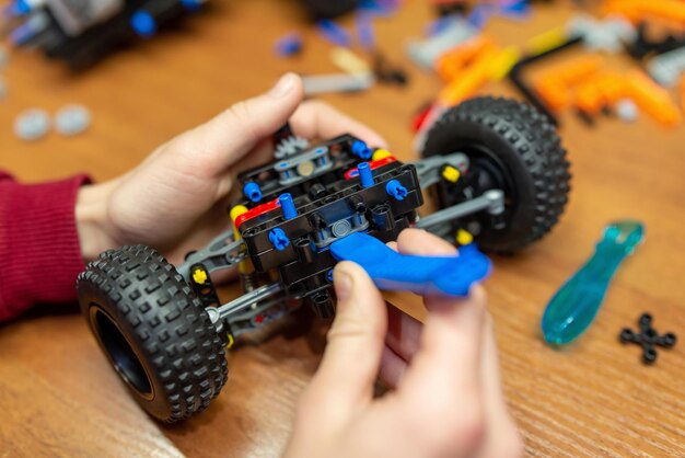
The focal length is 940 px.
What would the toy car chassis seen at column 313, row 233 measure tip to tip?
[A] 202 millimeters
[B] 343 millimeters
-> [A]
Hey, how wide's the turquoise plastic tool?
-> 16 millimeters
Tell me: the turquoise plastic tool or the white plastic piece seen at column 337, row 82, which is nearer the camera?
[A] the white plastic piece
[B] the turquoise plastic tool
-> [B]
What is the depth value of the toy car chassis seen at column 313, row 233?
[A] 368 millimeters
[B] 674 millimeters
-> [A]
